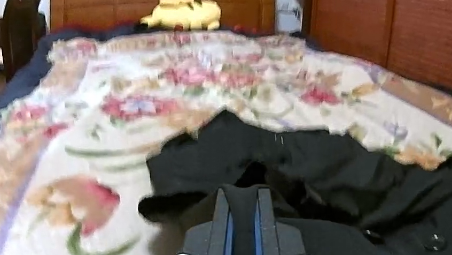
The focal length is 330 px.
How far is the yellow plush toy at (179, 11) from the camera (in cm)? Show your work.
True span ~ 37.6 cm
Edges: (152, 11), (220, 13)
Apparent span = sqrt((220 - 152)**2 + (13 - 11)**2) = 68 px
Distance from the camera = focal length * true span / apparent span = 330 * 37.6 / 68 = 182.5 cm
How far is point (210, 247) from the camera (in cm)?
8.4
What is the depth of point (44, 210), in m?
0.403
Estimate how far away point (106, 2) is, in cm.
172.5
